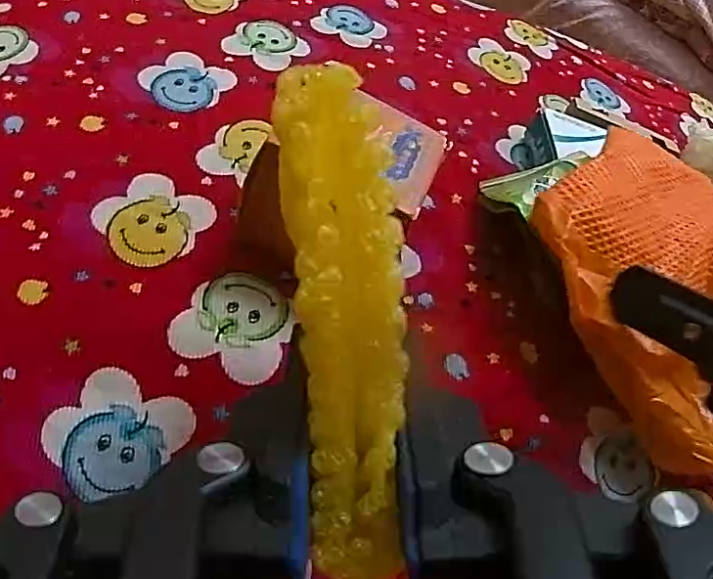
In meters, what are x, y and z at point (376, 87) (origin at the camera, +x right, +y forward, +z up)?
(0.009, 0.261, 0.091)

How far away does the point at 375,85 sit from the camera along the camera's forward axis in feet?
0.859

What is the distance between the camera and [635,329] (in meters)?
0.173

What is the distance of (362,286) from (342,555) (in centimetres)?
4.4

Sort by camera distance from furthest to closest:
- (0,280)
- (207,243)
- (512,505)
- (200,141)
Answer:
(200,141) → (207,243) → (0,280) → (512,505)

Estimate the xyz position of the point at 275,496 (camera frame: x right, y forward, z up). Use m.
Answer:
(-0.010, 0.075, -0.027)

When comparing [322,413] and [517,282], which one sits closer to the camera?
[322,413]

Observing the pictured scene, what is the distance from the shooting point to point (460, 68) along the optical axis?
0.291 metres

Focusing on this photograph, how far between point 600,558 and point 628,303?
0.394 ft

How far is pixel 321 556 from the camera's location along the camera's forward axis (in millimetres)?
91

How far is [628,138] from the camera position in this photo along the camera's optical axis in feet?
0.712

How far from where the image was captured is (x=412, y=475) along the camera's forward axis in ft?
0.266

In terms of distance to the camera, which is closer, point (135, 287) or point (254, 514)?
point (254, 514)

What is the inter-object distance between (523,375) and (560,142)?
0.359ft

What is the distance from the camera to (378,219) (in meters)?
0.086

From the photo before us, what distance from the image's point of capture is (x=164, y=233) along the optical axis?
18.4cm

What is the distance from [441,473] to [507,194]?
0.496ft

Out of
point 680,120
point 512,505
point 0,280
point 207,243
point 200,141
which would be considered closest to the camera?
point 512,505

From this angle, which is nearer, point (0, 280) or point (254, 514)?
point (254, 514)

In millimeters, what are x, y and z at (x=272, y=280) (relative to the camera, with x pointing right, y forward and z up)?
(-26, 187, 3)

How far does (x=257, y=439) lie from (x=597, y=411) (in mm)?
150

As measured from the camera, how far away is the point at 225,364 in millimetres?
166

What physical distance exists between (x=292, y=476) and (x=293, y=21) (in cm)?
25.2
